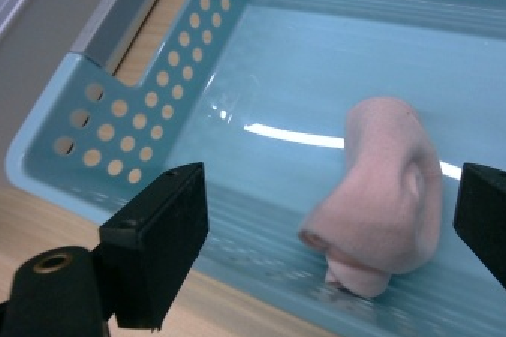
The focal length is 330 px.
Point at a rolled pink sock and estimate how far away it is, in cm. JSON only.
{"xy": [386, 198], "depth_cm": 12.7}
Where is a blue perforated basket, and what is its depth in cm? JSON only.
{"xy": [84, 141], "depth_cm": 16.5}
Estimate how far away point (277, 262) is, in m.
0.164
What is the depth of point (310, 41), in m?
0.230
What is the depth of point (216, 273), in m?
0.107
